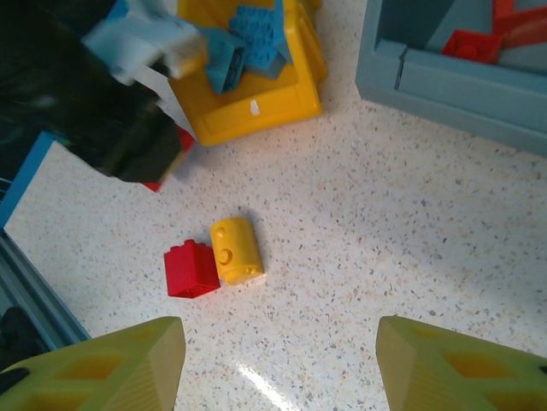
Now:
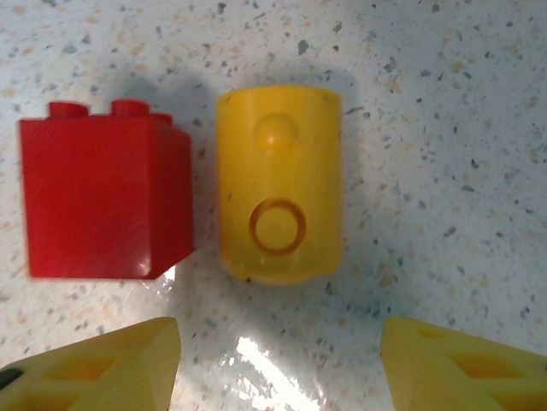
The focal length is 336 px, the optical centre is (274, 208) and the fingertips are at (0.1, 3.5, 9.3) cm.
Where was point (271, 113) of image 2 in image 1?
[218, 227]
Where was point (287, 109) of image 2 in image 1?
[221, 225]
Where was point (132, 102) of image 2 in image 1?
[189, 239]
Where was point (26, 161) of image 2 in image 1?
[166, 263]
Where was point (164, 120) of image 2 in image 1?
[201, 244]
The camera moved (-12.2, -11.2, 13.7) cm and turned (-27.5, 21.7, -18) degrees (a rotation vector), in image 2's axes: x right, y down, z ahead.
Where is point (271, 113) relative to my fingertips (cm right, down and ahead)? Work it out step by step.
In image 1: (218, 227)
Lens distortion: small
Corrected for the turn = (218, 227) rotated by (27.5, -21.7, 18) degrees = (80, -4)
Disparity in x = 80 - 271 = -191 px
Pixels from centre = 80 - 274 = -194 px
Depth = (focal length × move right - pixels from centre × move ahead) / disparity = (336 × (-12.2) - (-194) × 13.7) / (-191) = (-4099.2 - (-2657.8)) / (-191) = -1441.4 / (-191) = 7.5 cm
Right of the camera = (x - centre x) × depth / focal length = (271 - 274) × 7.5 / 336 = -0.1 cm
Down from the camera = (y - centre y) × depth / focal length = (113 - 208) × 7.5 / 336 = -2.1 cm
Offset = (right, down, depth) - fingertips = (-0.1, -2.1, 7.5) - (0.1, 3.5, 9.3) = (-0.2, -5.6, -1.8) cm
Between the fingers? no
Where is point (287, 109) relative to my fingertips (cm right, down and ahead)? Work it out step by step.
In image 1: (221, 225)
Lens distortion: small
Corrected for the turn = (221, 225) rotated by (27.5, -21.7, 18) degrees = (85, -5)
Disparity in x = 85 - 287 = -202 px
Pixels from centre = 85 - 274 = -189 px
Depth = (focal length × move right - pixels from centre × move ahead) / disparity = (336 × (-12.2) - (-189) × 13.7) / (-202) = (-4099.2 - (-2589.3)) / (-202) = -1509.9 / (-202) = 7.5 cm
Right of the camera = (x - centre x) × depth / focal length = (287 - 274) × 7.5 / 336 = 0.3 cm
Down from the camera = (y - centre y) × depth / focal length = (109 - 208) × 7.5 / 336 = -2.2 cm
Offset = (right, down, depth) - fingertips = (0.3, -2.2, 7.5) - (0.1, 3.5, 9.3) = (0.2, -5.7, -1.8) cm
Between the fingers? no
